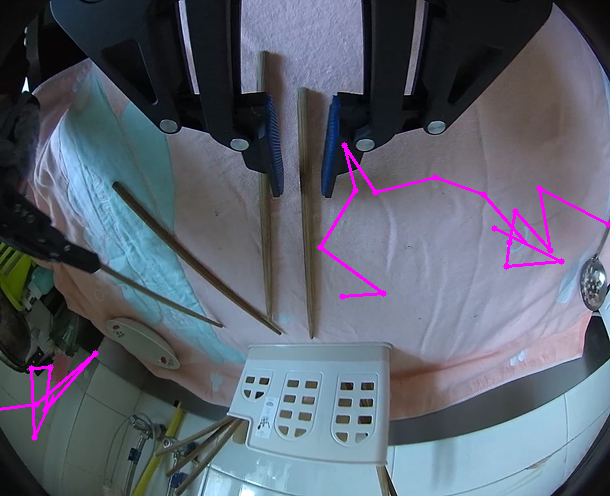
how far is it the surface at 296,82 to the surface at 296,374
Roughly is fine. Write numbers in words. Eleven inches.
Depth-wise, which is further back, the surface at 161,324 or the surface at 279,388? The surface at 161,324.
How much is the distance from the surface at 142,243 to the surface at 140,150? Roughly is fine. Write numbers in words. Four inches.
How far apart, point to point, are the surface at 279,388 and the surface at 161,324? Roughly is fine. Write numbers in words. Ten inches.
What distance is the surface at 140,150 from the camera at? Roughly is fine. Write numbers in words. Five inches.
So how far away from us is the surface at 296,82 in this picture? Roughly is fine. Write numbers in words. Four inches.
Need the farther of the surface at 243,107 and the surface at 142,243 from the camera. The surface at 142,243.
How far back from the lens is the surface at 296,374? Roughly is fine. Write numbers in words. Ten inches.
